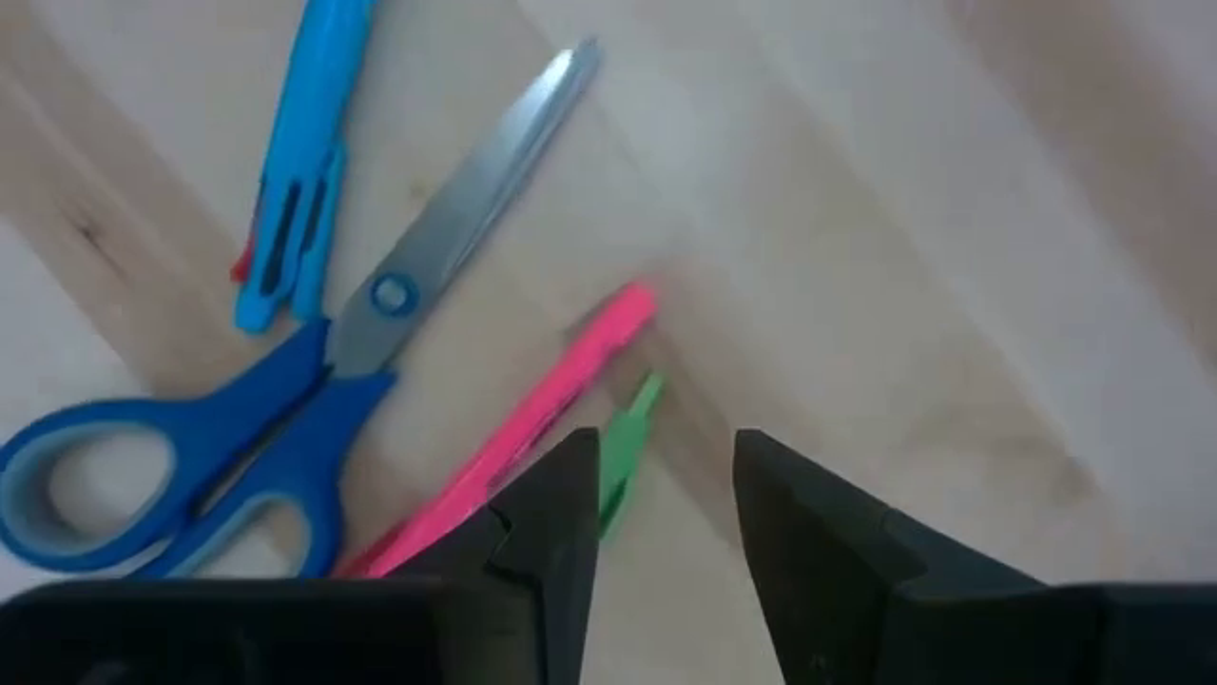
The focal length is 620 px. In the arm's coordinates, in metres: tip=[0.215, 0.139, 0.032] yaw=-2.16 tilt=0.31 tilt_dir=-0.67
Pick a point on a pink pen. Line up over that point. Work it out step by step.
Pink pen: pixel (508, 438)
Going straight down, the gripper lands at: (648, 411)
Gap right in the picture: about -0.034 m
Gap up in the picture: about -0.006 m
Picture right, in the arm's axes = (cos(yaw), sin(yaw)) = (cos(-2.16), sin(-2.16)) = (-0.556, -0.831)
Picture up, in the arm's axes = (-sin(yaw), cos(yaw)) = (0.831, -0.556)
Move = gap right * picture right + gap up * picture up = -0.034 * (-0.556, -0.831) + (-0.006) * (0.831, -0.556) = (0.014, 0.032) m
Goal = tip + move = (0.215, 0.139) + (0.014, 0.032) = (0.229, 0.171) m
Length of the move = sqrt(0.014^2 + 0.032^2) = 0.035 m
Lined up before the move (within 0.02 m)? 0.035 >= 0.02, so no
